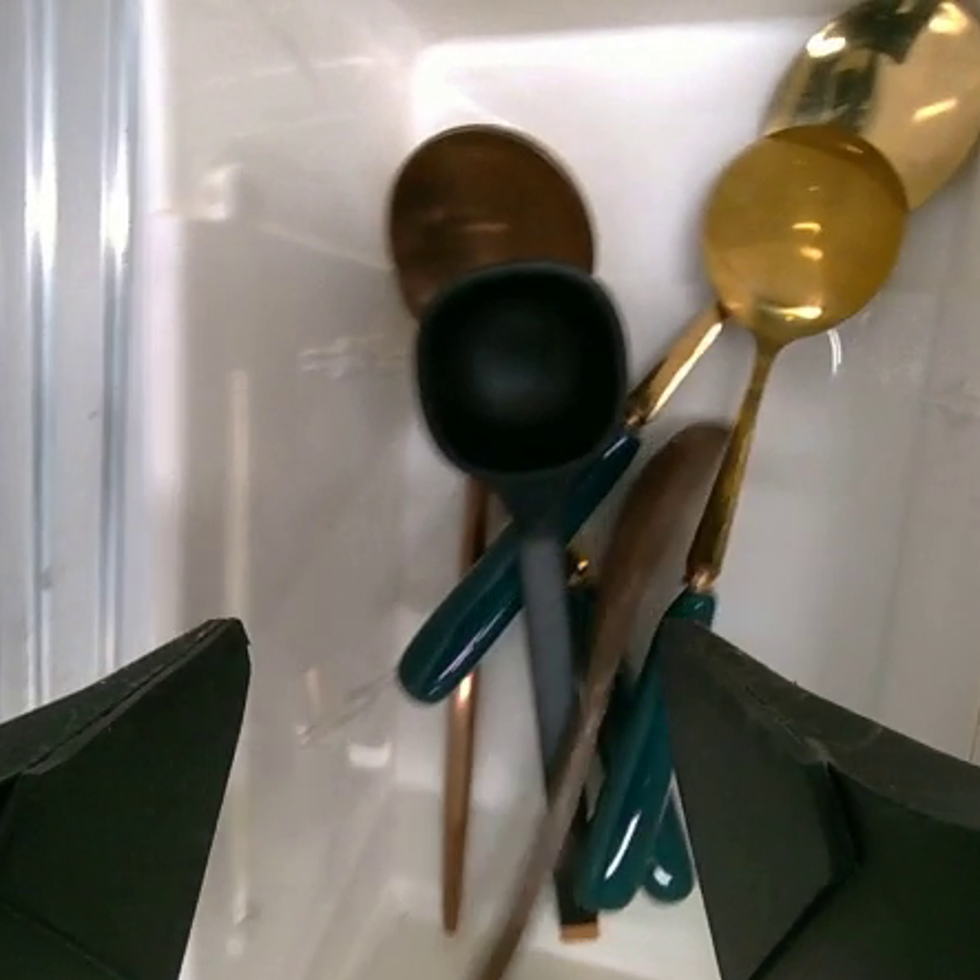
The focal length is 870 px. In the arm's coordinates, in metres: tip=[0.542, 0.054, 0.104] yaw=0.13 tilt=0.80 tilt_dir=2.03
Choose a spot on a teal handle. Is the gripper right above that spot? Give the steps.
Teal handle: at (481, 607)
Spot straight below the gripper: (523, 584)
Gap right in the picture ≈ -0.011 m
Gap up in the picture ≈ -0.007 m
Picture right, in the arm's axes = (cos(yaw), sin(yaw)) = (cos(0.13), sin(0.13)) = (0.992, 0.130)
Picture up, in the arm's axes = (-sin(yaw), cos(yaw)) = (-0.130, 0.992)
Move = gap right × picture right + gap up × picture up = -0.011 × (0.992, 0.130) + (-0.007) × (-0.130, 0.992) = (-0.010, -0.008) m
Goal = tip + move = (0.542, 0.054) + (-0.010, -0.008) = (0.532, 0.046) m
Length of the move = √((-0.010)² + (-0.008)²) = 0.013 m
Lined up (within 0.02 m)? 0.013 < 0.02, so yes
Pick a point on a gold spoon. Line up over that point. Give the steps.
Gold spoon: at (899, 71)
Spot straight below the gripper: (523, 584)
Gap right in the picture ≈ 0.072 m
Gap up in the picture ≈ 0.102 m
Picture right, in the arm's axes = (cos(yaw), sin(yaw)) = (cos(0.13), sin(0.13)) = (0.992, 0.130)
Picture up, in the arm's axes = (-sin(yaw), cos(yaw)) = (-0.130, 0.992)
Move = gap right × picture right + gap up × picture up = 0.072 × (0.992, 0.130) + 0.102 × (-0.130, 0.992) = (0.058, 0.111) m
Goal = tip + move = (0.542, 0.054) + (0.058, 0.111) = (0.600, 0.165) m
Length of the move = √(0.058² + 0.111²) = 0.125 m
Lined up already (within 0.02 m)? 0.125 ≥ 0.02, so no
